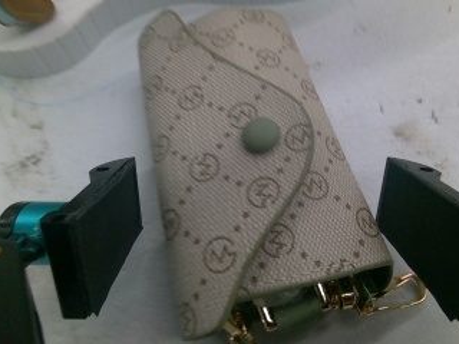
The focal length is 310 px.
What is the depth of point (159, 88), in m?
0.103
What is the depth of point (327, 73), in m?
0.136
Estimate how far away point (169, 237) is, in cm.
8.4
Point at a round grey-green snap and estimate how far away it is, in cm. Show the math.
Pixel: (261, 134)
Edge pixels: (247, 149), (274, 122)
Span in pixels = √((274 - 247)² + (149 - 122)²) = 38 px
True span ≈ 1.0 cm
Distance from the camera = focal length × true span / span in pixels = 310 × 1.0 / 38 = 8.2 cm
